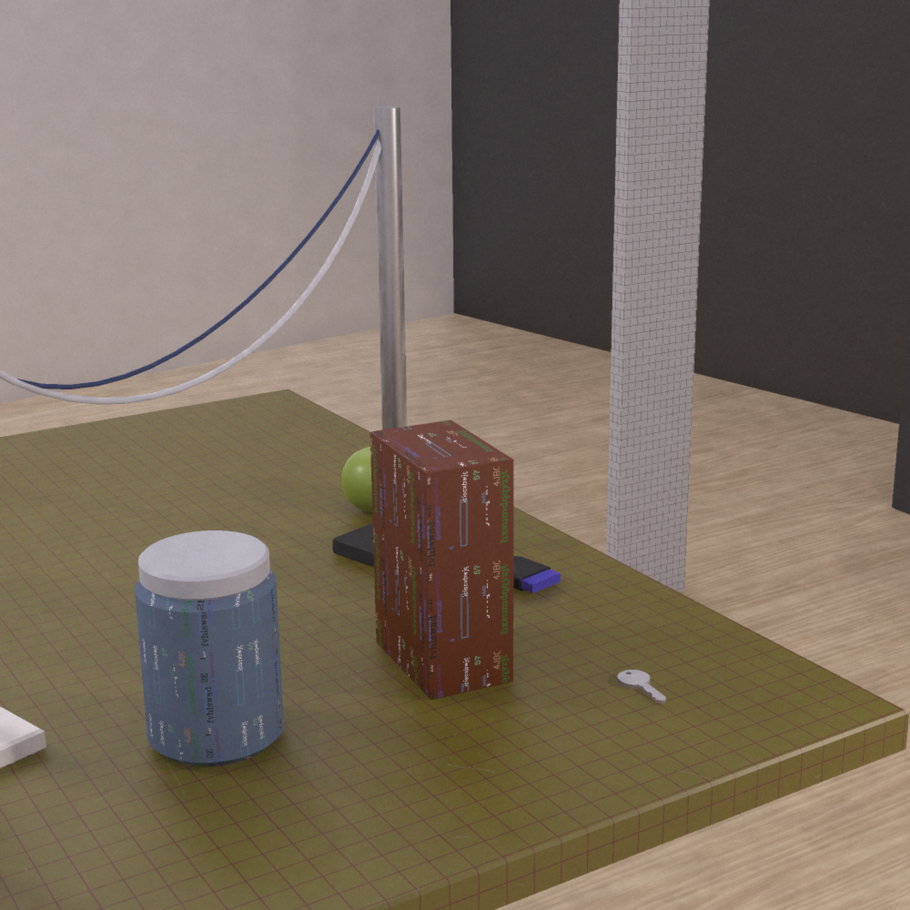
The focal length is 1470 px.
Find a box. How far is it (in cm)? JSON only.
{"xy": [443, 556], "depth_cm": 93.8}
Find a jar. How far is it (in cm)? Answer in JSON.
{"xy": [209, 647], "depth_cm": 85.7}
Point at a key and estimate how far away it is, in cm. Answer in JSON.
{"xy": [640, 682], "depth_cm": 97.9}
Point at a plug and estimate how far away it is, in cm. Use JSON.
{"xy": [532, 575], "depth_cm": 113.9}
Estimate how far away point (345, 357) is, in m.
4.440
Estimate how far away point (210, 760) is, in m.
0.880
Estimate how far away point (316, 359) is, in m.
4.412
